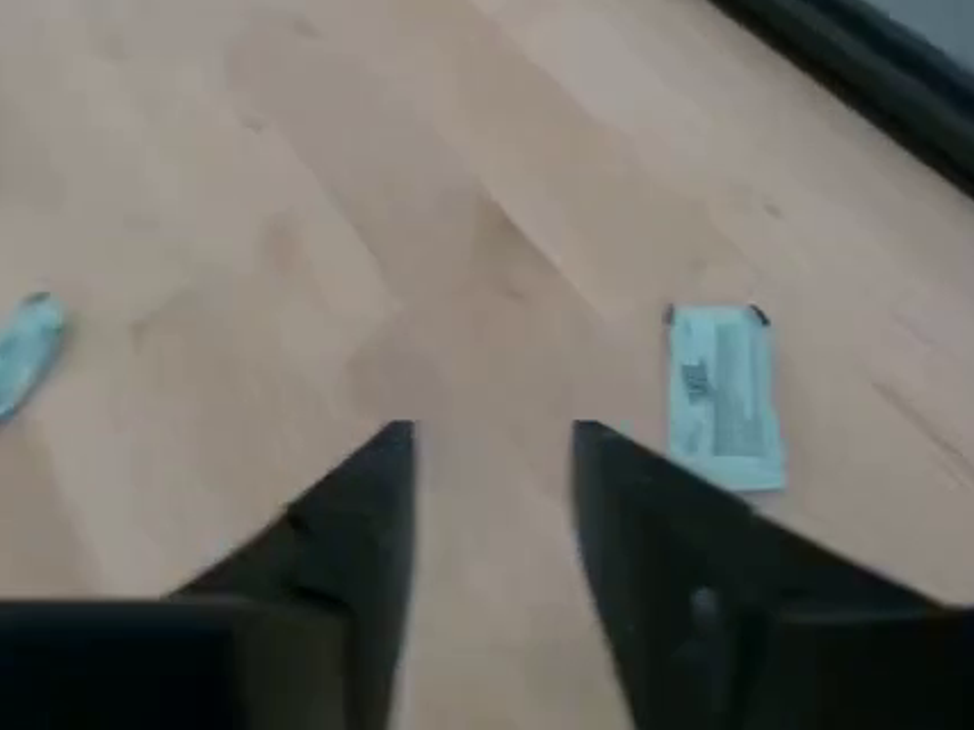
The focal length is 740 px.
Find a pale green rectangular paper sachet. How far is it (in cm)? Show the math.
Position in the image: (726, 445)
Opposite edges: (671, 399), (769, 399)
Span in the image = 769 - 671 = 98 px
Physical span ≈ 2.8 cm
Depth = focal length · physical span / span in the image = 740 · 2.8 / 98 = 21.1 cm
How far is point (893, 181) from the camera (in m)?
0.237
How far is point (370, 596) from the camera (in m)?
0.067
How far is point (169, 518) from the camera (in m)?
0.252
